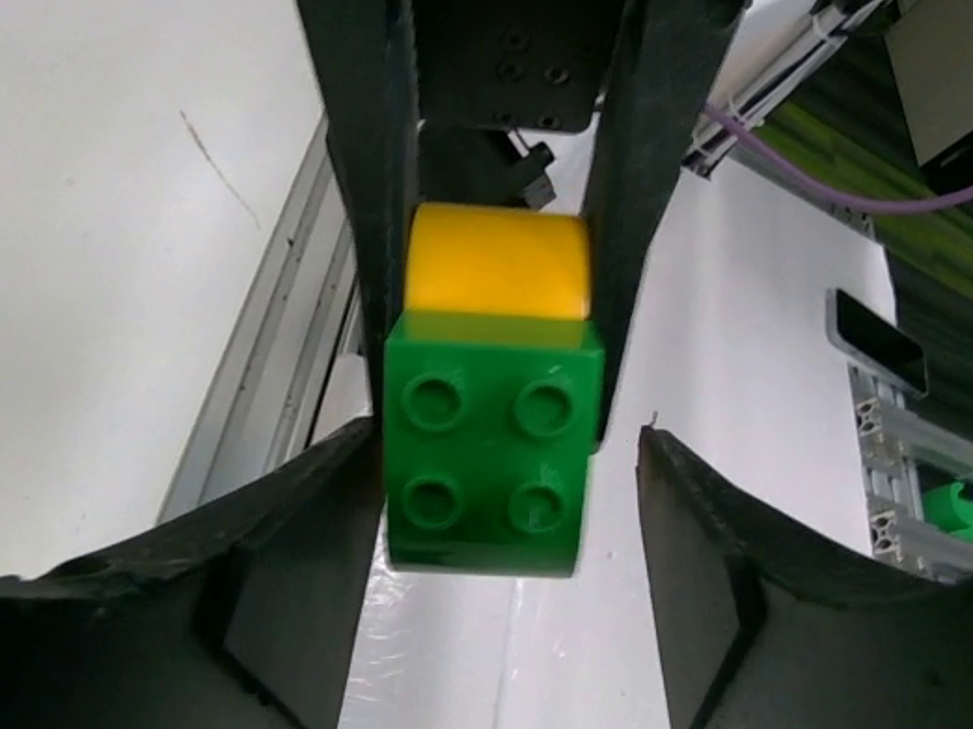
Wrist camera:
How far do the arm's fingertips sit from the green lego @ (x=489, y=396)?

36 millimetres, roughly.

